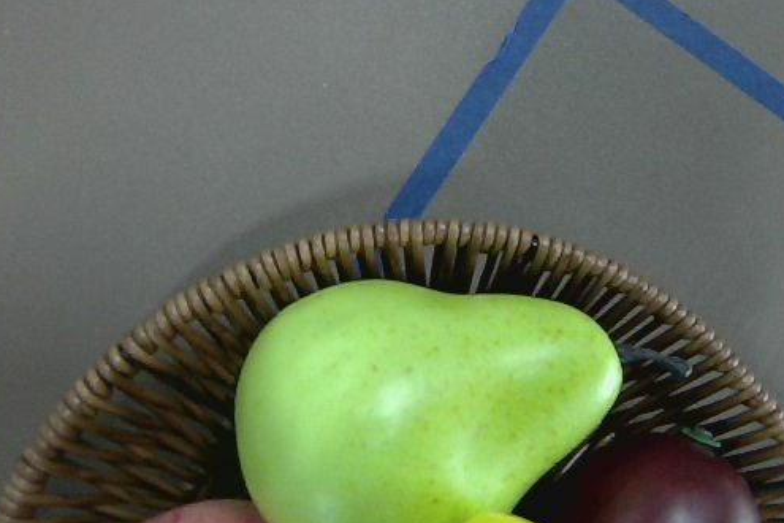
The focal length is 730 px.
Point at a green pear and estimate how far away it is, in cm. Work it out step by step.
Pixel: (403, 408)
Edge pixels: (246, 481), (587, 316)
Size in pixels = sqrt((587 - 246)^2 + (481 - 316)^2) = 379 px
Physical size: about 8.8 cm
Depth = focal length * physical size / size in pixels = 730 * 8.8 / 379 = 16.9 cm
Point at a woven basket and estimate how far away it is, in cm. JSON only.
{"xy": [138, 442], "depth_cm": 20.0}
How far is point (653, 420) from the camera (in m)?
0.219
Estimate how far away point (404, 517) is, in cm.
15.2
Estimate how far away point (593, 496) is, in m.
0.193
